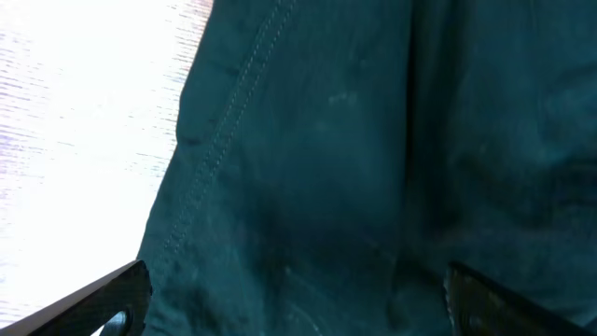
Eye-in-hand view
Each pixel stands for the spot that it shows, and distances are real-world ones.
### how far is it the spot at column 341, row 143 to the spot at column 36, row 250
Reply in plain English.
The real-world distance between the spot at column 341, row 143 and the spot at column 36, row 250 is approximately 20.3 cm.

### Looking at this photo, what's the depth of the spot at column 36, row 250? Reply in plain English.
The camera's distance to the spot at column 36, row 250 comes out to 19.0 cm.

### Depth reading at the spot at column 326, row 117? Reply in plain English.
Along the camera's viewing axis, the spot at column 326, row 117 is 17.2 cm out.

### distance from camera to the spot at column 203, row 253? Reply in plain English.
From the viewpoint of this photo, the spot at column 203, row 253 is 18.7 cm away.

